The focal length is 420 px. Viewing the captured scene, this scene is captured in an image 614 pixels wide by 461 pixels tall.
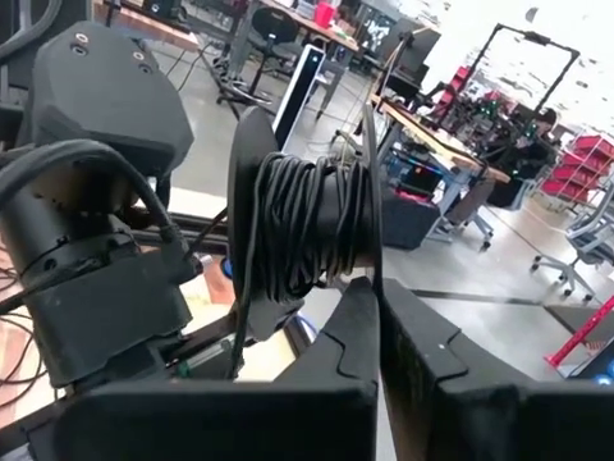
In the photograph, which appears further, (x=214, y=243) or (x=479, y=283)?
(x=479, y=283)

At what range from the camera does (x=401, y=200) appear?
2.826 metres

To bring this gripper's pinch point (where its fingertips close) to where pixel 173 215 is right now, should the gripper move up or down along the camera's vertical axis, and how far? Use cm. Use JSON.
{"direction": "up", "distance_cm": 4.2}

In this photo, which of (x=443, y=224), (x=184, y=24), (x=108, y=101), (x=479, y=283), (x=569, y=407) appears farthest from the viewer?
(x=443, y=224)

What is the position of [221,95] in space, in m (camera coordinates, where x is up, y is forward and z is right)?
(1.304, 4.023, -0.814)

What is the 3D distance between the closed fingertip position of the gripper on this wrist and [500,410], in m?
0.068

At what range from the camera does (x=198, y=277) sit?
0.612 meters

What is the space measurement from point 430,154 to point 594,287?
85.11 inches

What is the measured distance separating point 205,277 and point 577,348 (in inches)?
121.56

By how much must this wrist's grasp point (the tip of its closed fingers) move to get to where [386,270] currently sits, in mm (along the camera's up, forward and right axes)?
(-246, 2578, 511)

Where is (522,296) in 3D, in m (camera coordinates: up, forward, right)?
(-0.544, 3.287, 1.781)

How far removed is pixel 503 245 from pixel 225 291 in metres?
4.159

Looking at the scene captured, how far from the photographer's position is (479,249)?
12.451 feet

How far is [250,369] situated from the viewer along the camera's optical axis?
1.674 feet

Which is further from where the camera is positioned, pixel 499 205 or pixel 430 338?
pixel 499 205

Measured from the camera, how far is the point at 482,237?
4073mm

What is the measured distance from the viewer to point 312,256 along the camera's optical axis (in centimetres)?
12.0

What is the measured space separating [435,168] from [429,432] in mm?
3372

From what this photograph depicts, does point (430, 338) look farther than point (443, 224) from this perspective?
No

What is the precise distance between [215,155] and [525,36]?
9.083 feet

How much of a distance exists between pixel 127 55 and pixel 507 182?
3.561 m

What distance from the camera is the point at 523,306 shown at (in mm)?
3143

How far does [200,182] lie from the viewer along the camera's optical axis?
2558 millimetres

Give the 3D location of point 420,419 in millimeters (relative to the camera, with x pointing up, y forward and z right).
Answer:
(-31, 66, 18)

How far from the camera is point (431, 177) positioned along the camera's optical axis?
3.177 meters

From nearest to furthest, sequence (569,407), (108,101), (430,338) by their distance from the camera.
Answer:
(569,407) → (430,338) → (108,101)

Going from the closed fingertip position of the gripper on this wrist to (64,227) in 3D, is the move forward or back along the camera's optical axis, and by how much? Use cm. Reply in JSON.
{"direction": "forward", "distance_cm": 9.2}
